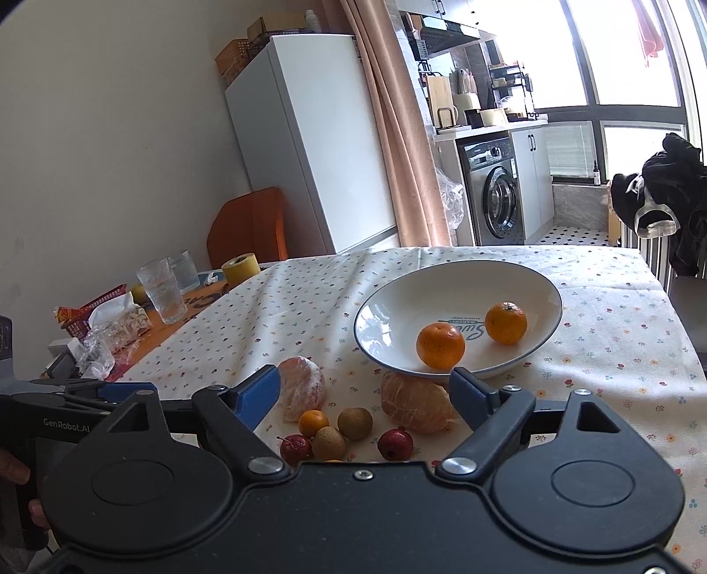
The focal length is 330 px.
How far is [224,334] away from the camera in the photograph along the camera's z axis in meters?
0.478

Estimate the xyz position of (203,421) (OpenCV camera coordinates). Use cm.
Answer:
(-4.1, 3.3, 7.3)

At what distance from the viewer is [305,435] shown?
0.811 ft

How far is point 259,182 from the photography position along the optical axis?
139.0cm

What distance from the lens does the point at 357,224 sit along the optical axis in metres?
1.251

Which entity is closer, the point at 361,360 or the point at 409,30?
the point at 361,360

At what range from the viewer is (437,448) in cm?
21.7

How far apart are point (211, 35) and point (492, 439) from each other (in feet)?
6.153

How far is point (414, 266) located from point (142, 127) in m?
1.384

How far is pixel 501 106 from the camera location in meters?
2.288

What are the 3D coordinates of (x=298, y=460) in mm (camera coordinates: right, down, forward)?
(-49, 129, 226)

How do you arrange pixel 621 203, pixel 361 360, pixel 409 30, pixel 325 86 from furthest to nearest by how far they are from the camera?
pixel 409 30, pixel 325 86, pixel 621 203, pixel 361 360

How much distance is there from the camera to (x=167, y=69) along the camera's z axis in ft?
3.522

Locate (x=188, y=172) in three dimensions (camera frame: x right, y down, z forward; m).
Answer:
(-0.791, -0.543, 1.281)

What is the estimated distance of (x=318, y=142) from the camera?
3.538 feet

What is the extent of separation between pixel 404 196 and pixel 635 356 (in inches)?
47.30

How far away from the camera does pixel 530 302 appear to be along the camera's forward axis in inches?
12.31

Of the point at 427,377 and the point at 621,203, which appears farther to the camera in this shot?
the point at 621,203

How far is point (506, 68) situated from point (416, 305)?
281.7cm

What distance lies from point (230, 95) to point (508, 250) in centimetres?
140.3

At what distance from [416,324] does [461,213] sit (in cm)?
137.3

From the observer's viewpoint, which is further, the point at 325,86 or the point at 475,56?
the point at 475,56

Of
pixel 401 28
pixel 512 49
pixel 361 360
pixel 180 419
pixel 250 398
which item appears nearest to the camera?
pixel 180 419
